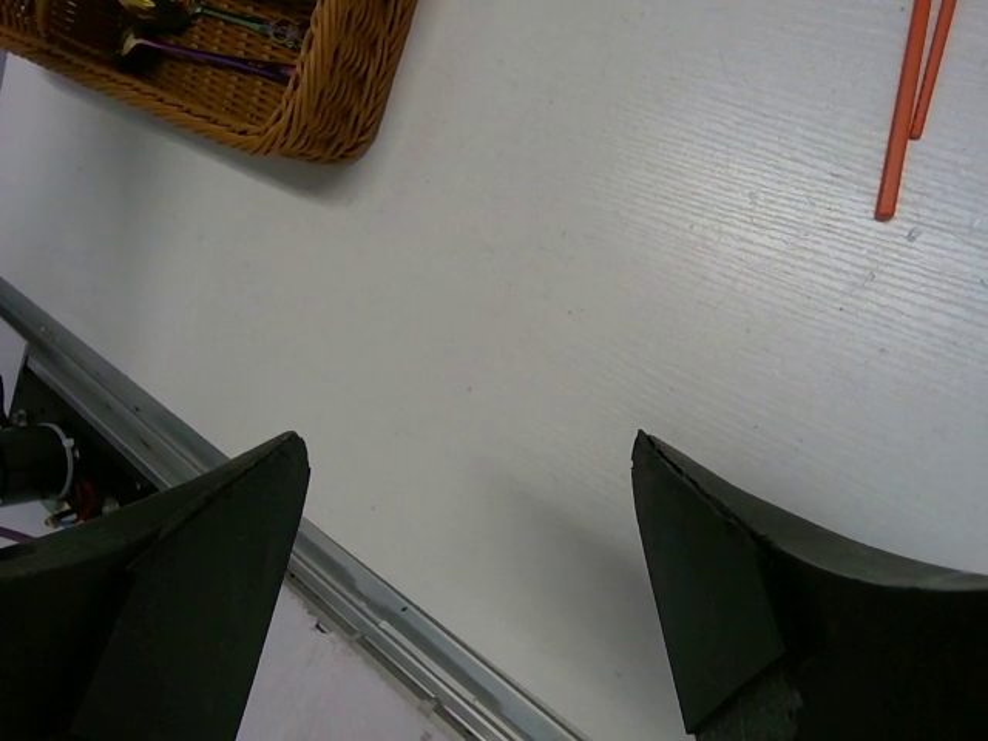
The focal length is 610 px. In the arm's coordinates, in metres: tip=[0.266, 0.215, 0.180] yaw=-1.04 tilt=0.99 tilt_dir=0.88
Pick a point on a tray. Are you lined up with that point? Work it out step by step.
Tray: at (332, 93)
Where the gripper would land if lowered vertically: (639, 418)
Gap right in the image: about -0.157 m
Gap up in the image: about 0.175 m
Image right, in the arm's axes = (cos(yaw), sin(yaw)) = (cos(-1.04), sin(-1.04)) = (0.506, -0.862)
Image up, in the arm's axes = (-sin(yaw), cos(yaw)) = (0.862, 0.506)
Move = gap right * image right + gap up * image up = -0.157 * (0.506, -0.862) + 0.175 * (0.862, 0.506) = (0.071, 0.224) m
Target = tip + move = (0.266, 0.215) + (0.071, 0.224) = (0.337, 0.439) m
Length of the move = sqrt(0.071^2 + 0.224^2) = 0.235 m
Lined up (within 0.02 m)? 0.235 >= 0.02, so no
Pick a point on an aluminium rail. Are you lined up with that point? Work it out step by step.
Aluminium rail: at (184, 448)
Where the gripper would land if lowered vertically: (639, 418)
Gap right in the image: about -0.347 m
Gap up in the image: about -0.033 m
Image right, in the arm's axes = (cos(yaw), sin(yaw)) = (cos(-1.04), sin(-1.04)) = (0.506, -0.862)
Image up, in the arm's axes = (-sin(yaw), cos(yaw)) = (0.862, 0.506)
Move = gap right * image right + gap up * image up = -0.347 * (0.506, -0.862) + (-0.033) * (0.862, 0.506) = (-0.204, 0.282) m
Target = tip + move = (0.266, 0.215) + (-0.204, 0.282) = (0.062, 0.497) m
Length of the move = sqrt((-0.204)^2 + 0.282^2) = 0.348 m
Lined up (within 0.02 m)? 0.348 >= 0.02, so no
